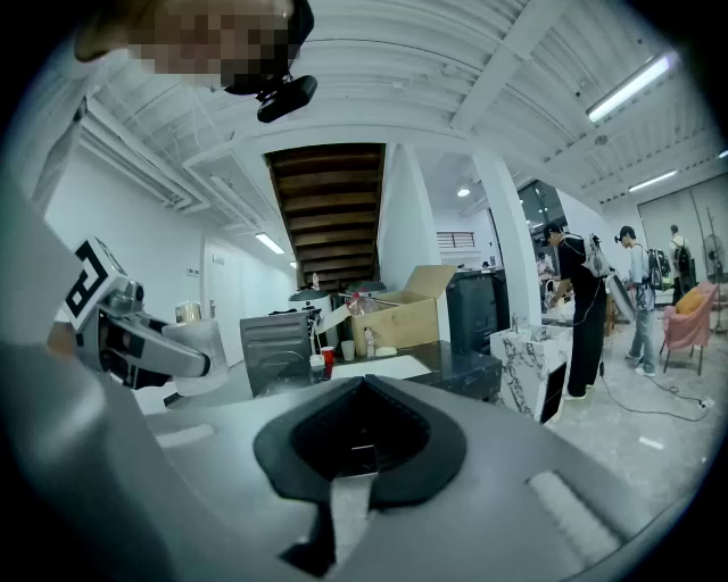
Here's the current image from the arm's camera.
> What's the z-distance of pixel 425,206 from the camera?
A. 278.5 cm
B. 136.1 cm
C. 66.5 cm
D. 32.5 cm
B. 136.1 cm
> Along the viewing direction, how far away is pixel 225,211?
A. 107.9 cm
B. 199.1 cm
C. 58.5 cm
B. 199.1 cm
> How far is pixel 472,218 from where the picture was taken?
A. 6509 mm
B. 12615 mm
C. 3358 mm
A. 6509 mm
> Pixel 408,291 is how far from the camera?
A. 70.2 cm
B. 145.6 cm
B. 145.6 cm
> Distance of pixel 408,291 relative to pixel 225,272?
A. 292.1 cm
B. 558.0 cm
A. 292.1 cm
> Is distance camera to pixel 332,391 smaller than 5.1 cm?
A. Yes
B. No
B. No
